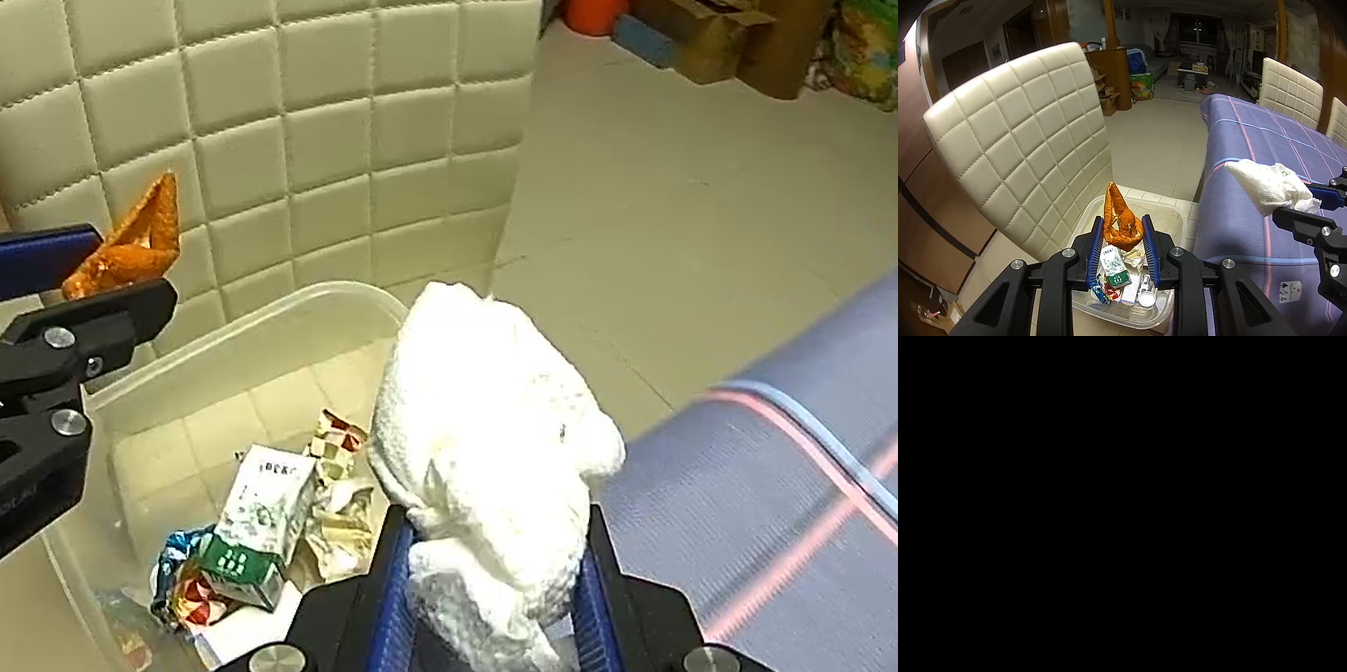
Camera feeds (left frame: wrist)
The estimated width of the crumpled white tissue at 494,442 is 39 mm.
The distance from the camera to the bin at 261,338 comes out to 447 mm.
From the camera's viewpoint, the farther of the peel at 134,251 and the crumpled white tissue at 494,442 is the peel.
